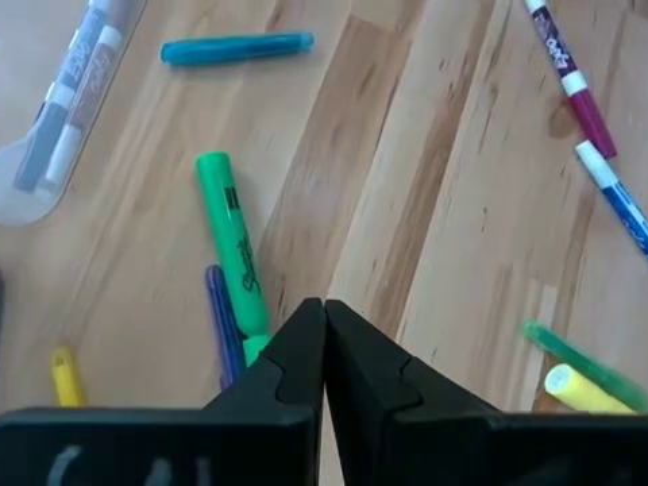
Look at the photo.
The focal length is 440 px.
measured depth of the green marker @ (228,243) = 22 cm.
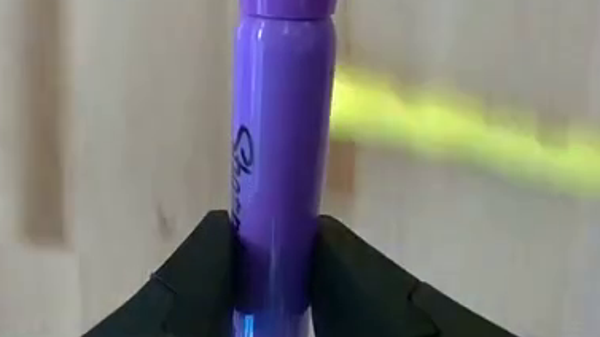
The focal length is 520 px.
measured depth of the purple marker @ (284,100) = 8 cm.
